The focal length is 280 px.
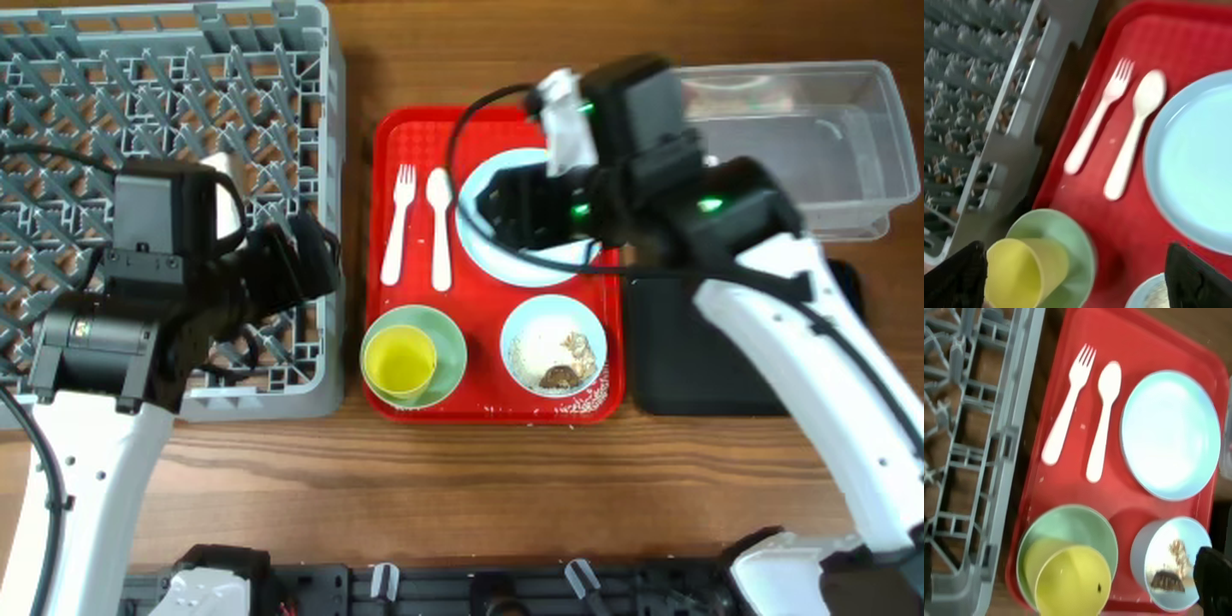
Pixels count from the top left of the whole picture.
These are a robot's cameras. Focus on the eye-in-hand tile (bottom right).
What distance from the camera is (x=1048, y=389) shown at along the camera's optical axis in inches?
13.11

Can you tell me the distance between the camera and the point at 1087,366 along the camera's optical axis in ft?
1.181

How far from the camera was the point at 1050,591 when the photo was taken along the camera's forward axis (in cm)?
30.4

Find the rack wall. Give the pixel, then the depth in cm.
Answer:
(1015, 436), 22.9 cm

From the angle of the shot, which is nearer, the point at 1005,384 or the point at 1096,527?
the point at 1005,384

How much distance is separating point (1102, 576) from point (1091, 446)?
0.160 m

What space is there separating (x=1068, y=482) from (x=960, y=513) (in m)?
0.132

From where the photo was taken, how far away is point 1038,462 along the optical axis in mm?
331

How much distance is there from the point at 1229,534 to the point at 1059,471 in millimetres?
316

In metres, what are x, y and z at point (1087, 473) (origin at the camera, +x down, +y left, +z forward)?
(0.015, -0.011, 0.355)

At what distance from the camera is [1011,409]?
233 millimetres

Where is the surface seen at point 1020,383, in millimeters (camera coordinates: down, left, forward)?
(-65, 47, 228)

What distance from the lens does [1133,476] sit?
390mm

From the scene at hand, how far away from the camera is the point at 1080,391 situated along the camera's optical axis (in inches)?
14.16

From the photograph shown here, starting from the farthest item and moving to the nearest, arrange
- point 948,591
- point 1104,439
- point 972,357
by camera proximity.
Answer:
point 1104,439 > point 972,357 > point 948,591

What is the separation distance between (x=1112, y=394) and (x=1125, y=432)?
5.3 centimetres

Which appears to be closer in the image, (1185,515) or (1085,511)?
(1085,511)

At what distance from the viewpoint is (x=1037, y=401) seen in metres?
0.335
